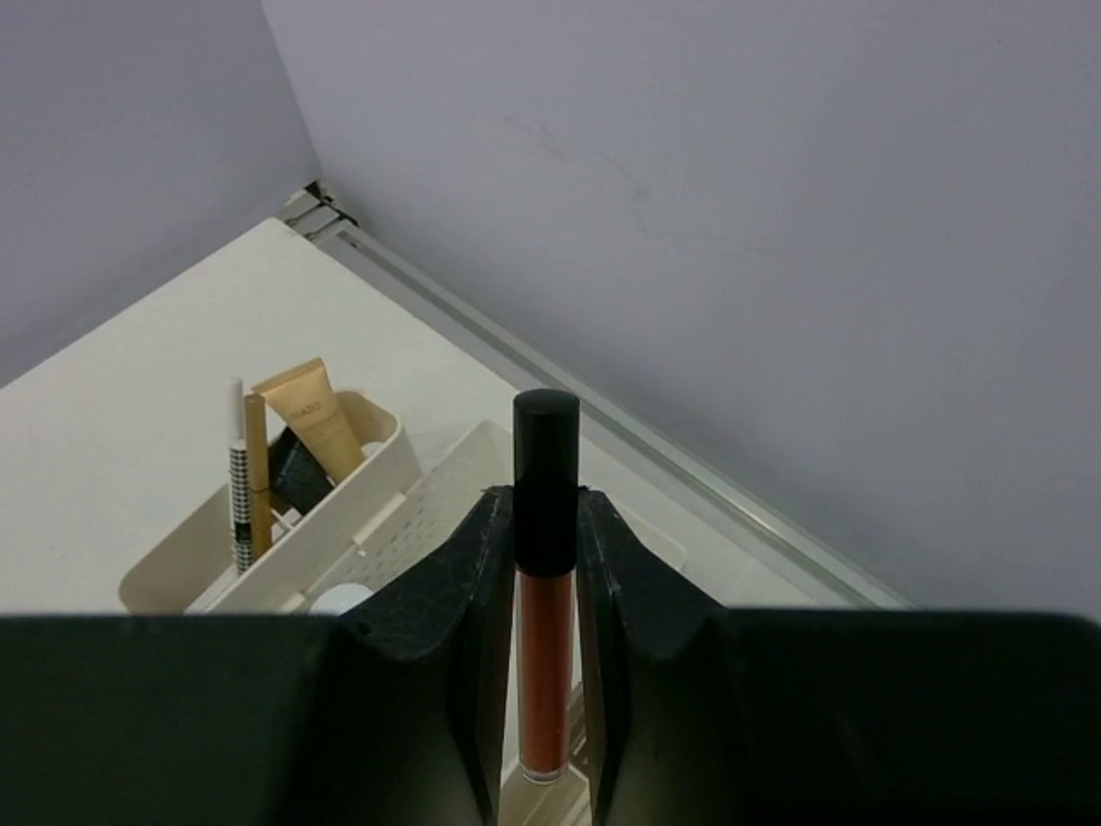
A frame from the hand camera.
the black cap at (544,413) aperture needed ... 13 mm
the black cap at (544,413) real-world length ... 40 mm
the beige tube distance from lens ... 275 mm
